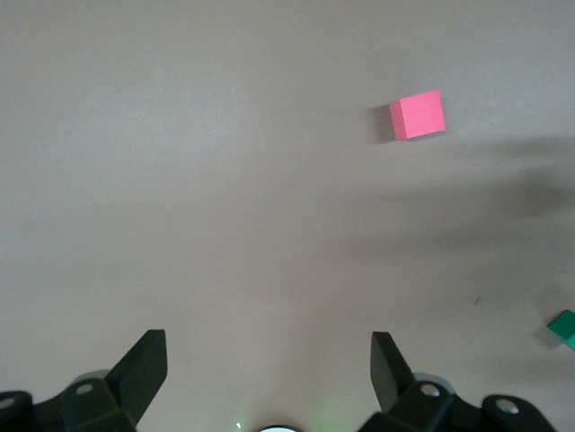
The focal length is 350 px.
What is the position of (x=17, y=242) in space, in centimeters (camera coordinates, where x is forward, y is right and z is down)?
(62.7, -49.6, 4.1)

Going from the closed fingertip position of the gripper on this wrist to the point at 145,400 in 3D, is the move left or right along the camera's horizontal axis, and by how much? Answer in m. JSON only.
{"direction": "left", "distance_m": 0.044}

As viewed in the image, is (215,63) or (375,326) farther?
(375,326)

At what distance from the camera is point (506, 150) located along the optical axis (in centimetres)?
58.1

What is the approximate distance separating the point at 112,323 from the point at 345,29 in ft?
2.18

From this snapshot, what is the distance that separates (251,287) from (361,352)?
244 millimetres

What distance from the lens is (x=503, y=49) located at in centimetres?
55.1

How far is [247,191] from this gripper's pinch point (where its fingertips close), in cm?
45.6

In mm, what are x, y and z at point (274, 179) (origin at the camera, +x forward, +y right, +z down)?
(598, -27, -69)

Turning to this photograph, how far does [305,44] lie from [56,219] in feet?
1.73

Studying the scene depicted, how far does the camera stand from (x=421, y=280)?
0.63 metres

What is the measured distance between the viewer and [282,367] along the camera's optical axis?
0.67 meters

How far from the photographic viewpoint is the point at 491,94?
0.56 metres

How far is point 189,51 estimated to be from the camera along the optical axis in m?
0.56

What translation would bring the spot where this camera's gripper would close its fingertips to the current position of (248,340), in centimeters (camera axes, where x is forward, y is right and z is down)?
(49.3, -6.9, 16.6)

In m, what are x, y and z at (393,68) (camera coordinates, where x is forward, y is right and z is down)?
(0.560, 0.167, -0.244)

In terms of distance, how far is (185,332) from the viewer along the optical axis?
2.155ft

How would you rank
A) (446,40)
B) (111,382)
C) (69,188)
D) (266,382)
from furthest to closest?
1. (266,382)
2. (69,188)
3. (446,40)
4. (111,382)

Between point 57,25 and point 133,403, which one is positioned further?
point 57,25

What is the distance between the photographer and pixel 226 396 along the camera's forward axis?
2.238 feet

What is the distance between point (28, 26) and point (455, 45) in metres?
0.69

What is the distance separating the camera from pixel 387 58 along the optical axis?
0.56m

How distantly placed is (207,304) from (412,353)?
1.302ft

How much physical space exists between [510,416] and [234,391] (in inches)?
26.53

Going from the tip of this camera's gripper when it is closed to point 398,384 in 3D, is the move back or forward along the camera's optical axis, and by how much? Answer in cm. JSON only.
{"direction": "back", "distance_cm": 5.0}

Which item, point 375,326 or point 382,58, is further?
point 375,326

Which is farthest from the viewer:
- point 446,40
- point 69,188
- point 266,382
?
point 266,382
